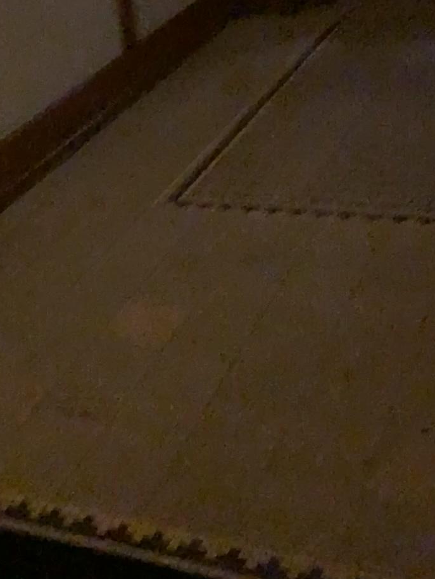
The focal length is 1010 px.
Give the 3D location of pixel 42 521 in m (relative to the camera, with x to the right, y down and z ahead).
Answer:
(-0.36, 0.47, 2.06)

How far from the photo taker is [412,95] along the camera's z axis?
4039 millimetres

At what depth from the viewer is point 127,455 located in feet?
7.32

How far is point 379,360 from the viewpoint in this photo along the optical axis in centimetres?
249

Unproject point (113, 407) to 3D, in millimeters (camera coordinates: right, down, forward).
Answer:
(-246, 279, 2392)

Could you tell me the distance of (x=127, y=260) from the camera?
301 centimetres

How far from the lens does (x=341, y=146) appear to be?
143 inches

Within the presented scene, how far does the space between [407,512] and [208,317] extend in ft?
2.83

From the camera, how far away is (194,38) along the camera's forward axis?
492 cm

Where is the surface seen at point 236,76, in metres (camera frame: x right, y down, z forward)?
(0.09, -0.95, 4.45)

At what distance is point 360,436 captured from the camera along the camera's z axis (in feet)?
7.36

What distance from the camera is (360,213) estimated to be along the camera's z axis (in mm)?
3169

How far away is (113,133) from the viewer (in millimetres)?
3976
